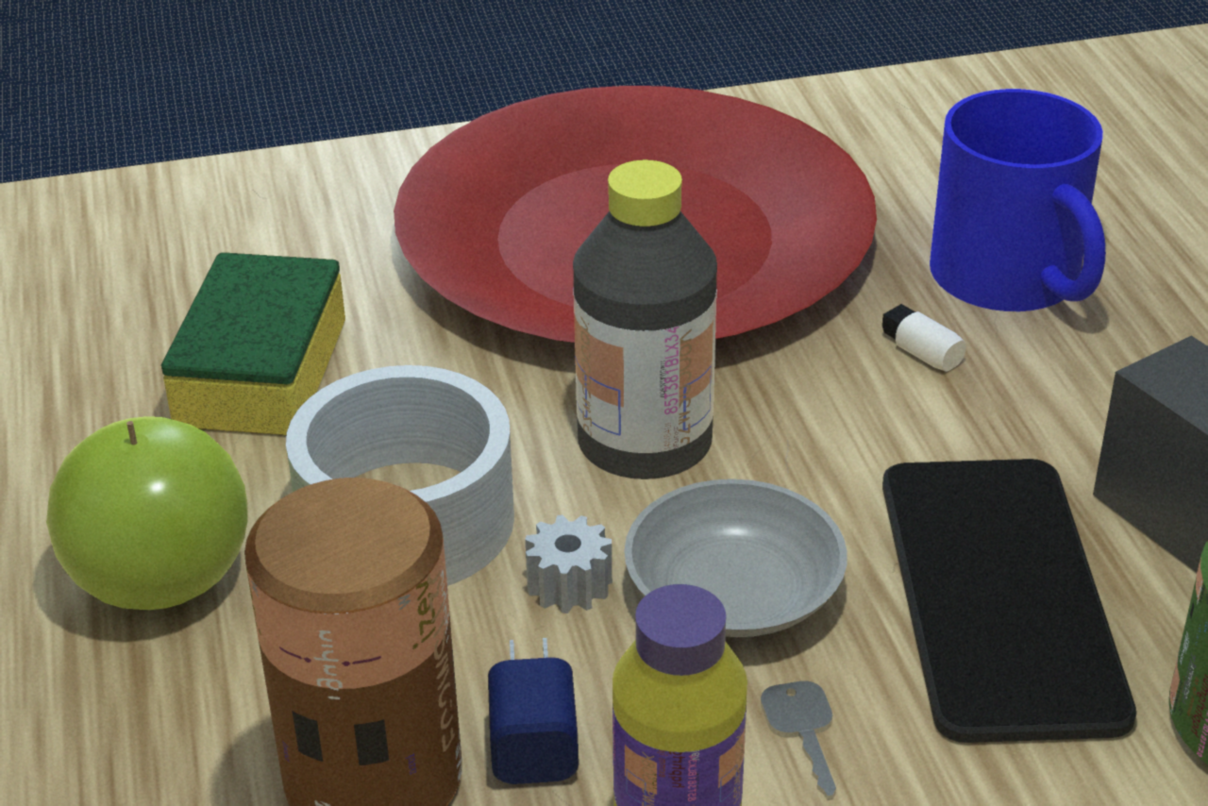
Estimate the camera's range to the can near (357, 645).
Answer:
646 mm
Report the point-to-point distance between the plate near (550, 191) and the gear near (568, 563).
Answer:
311 mm
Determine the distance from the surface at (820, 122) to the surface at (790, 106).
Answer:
24 mm
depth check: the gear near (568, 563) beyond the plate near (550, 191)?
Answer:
no
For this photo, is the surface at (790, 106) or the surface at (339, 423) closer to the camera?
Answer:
the surface at (339, 423)
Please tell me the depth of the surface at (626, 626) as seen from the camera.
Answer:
796 mm
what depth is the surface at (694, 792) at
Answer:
676 mm
